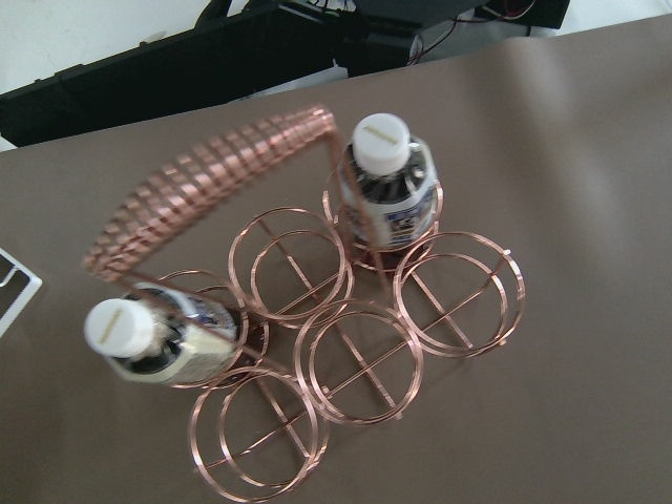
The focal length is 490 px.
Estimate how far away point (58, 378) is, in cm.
46.7
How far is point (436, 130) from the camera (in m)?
0.504
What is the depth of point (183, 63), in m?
0.528
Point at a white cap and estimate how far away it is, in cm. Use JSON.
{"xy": [381, 137], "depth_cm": 26.6}
